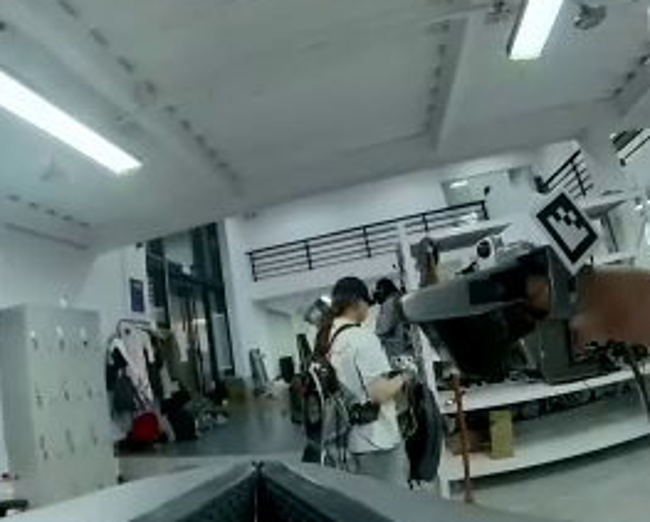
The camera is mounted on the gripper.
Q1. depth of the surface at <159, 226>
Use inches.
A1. 149.3 inches.

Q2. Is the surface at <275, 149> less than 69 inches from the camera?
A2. No.

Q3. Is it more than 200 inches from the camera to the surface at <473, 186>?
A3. Yes.

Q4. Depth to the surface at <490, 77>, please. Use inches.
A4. 109.7 inches.

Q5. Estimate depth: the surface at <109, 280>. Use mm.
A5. 4181 millimetres.

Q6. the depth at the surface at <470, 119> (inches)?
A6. 134.0 inches.

